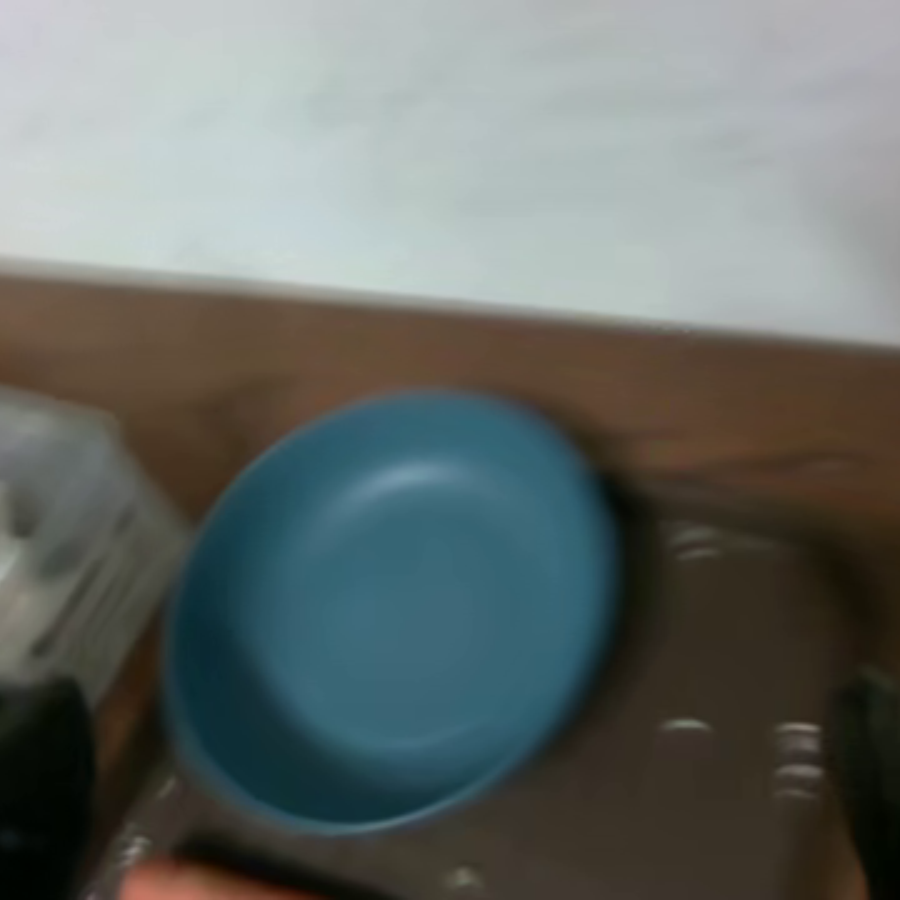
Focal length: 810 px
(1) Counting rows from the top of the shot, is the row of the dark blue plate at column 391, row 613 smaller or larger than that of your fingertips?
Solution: smaller
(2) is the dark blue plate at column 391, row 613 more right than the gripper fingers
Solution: no
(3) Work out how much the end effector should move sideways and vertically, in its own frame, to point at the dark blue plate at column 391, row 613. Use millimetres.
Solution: 29 to the left / 163 down
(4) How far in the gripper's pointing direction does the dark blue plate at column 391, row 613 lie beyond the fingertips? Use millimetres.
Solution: 249
